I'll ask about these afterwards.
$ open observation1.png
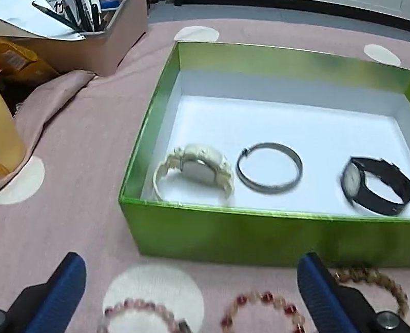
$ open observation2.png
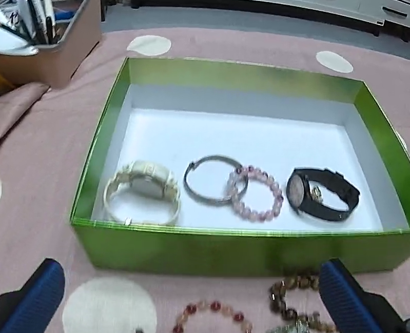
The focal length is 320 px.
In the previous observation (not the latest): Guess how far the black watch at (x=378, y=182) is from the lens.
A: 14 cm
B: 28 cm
B
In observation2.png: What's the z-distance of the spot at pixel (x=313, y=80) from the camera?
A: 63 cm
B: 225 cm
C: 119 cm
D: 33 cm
D
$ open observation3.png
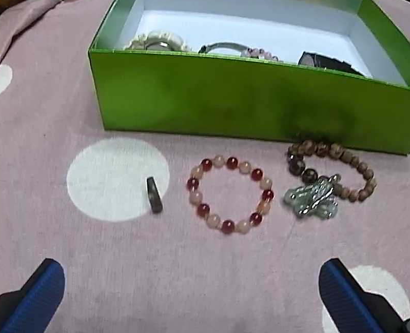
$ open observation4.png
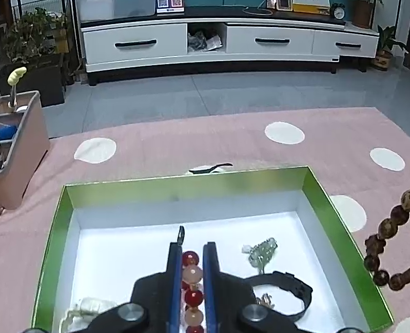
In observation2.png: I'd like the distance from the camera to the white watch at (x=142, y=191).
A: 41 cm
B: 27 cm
B
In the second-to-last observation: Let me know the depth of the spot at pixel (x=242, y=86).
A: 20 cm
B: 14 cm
A
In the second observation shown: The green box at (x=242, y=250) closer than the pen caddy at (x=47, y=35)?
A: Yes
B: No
A
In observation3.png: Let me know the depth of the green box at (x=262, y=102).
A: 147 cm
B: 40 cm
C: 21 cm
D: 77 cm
C
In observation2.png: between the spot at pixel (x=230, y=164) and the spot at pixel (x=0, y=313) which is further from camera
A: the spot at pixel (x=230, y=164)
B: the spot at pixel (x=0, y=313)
A
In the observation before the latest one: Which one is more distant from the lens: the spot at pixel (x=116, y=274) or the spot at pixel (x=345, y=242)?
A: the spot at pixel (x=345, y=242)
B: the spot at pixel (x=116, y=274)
A
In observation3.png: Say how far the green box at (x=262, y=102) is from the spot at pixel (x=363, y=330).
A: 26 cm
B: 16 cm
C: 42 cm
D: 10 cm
B
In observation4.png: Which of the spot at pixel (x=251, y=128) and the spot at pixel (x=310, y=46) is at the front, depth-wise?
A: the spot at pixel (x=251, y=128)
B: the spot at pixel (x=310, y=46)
A
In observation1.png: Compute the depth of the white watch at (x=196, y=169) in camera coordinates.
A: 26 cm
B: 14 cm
A
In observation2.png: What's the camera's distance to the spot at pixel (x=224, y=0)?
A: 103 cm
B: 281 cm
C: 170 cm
C
